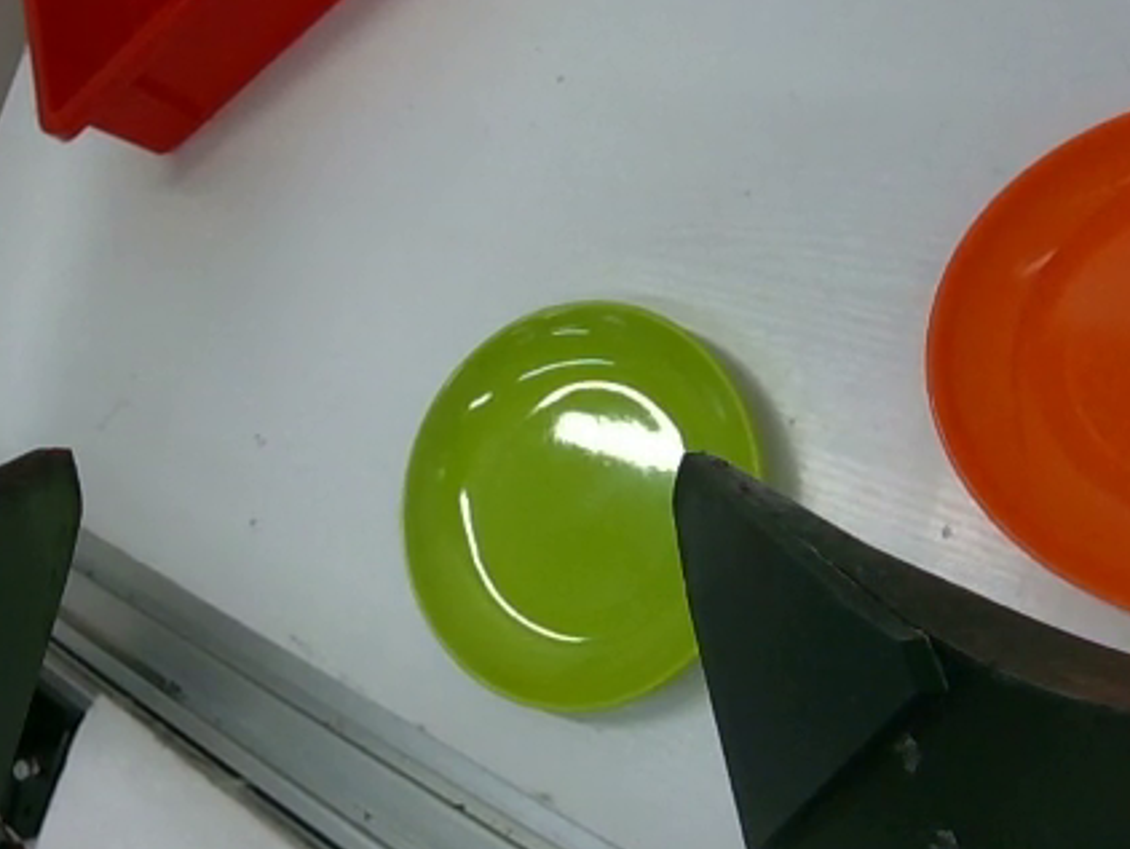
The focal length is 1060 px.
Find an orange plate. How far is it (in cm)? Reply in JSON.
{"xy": [1088, 322], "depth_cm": 30.9}
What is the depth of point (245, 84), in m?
0.60
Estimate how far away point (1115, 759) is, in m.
0.06
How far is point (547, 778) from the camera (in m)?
0.38
